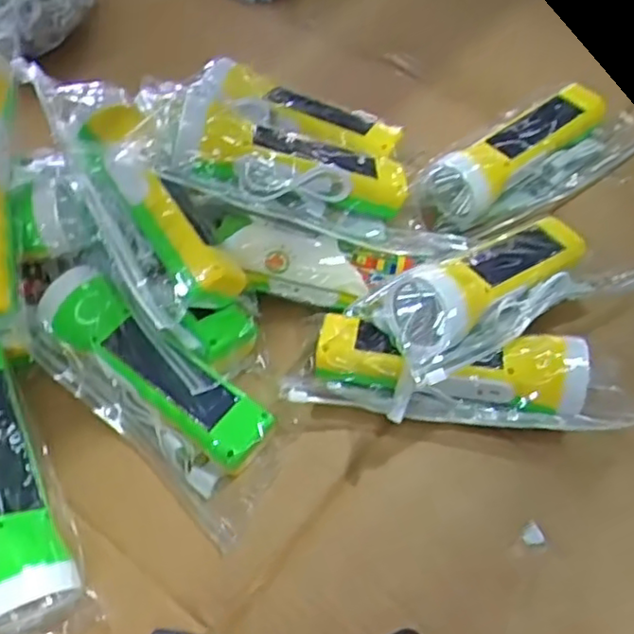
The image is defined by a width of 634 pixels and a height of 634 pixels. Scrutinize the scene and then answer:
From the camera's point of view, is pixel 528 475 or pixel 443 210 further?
pixel 443 210

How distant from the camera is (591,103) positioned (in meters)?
0.516

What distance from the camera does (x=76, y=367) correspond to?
0.434 meters

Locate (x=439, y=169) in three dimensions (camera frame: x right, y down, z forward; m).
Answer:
(0.090, -0.108, 0.496)

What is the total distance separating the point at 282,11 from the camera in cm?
69.0

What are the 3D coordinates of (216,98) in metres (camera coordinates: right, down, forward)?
(-0.081, -0.175, 0.544)

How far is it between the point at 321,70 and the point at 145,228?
0.311m

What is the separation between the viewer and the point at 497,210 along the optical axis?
505 millimetres

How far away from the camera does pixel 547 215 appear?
0.498m

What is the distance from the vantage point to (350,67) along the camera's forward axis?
0.659 metres

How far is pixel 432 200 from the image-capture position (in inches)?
19.83

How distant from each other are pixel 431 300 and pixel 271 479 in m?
0.145

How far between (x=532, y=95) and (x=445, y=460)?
30.3 centimetres

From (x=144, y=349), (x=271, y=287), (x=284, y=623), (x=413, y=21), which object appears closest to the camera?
(x=284, y=623)

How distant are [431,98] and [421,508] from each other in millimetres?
364

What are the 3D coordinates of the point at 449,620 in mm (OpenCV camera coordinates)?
(77, 176, 394)

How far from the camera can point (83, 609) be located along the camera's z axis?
37.4 centimetres

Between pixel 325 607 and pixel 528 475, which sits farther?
pixel 528 475

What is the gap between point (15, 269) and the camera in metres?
0.412

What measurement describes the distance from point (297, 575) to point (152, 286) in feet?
0.620

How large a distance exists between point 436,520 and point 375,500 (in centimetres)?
4.0

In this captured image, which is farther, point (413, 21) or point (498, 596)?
point (413, 21)

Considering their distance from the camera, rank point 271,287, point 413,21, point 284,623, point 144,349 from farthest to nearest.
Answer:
point 413,21 → point 271,287 → point 144,349 → point 284,623
